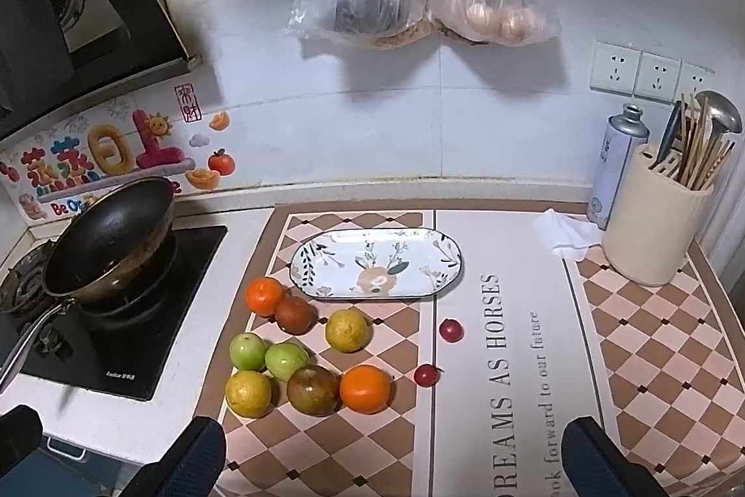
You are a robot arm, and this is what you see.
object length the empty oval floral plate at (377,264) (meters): 0.278
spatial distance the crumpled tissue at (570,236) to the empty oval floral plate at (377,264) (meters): 0.347
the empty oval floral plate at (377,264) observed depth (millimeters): 656
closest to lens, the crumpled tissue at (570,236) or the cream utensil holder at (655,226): cream utensil holder
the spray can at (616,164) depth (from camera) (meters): 0.588
